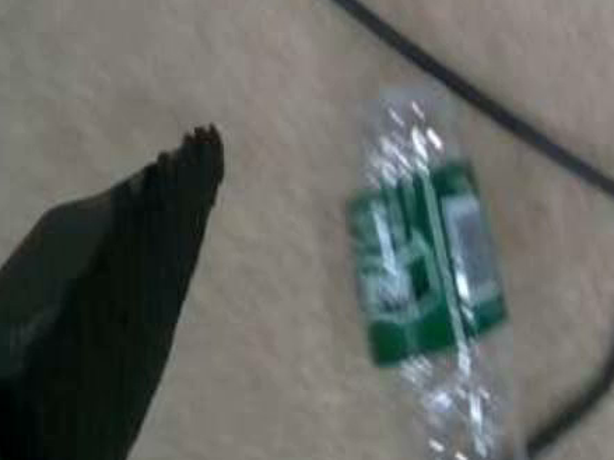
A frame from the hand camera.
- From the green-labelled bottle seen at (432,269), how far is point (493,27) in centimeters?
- 11 centimeters
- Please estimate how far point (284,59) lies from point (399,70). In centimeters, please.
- 5 centimeters
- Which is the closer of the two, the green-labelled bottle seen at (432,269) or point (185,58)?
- the green-labelled bottle seen at (432,269)
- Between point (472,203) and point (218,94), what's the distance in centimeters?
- 12 centimeters
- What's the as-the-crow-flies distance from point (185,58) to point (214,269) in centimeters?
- 7 centimeters
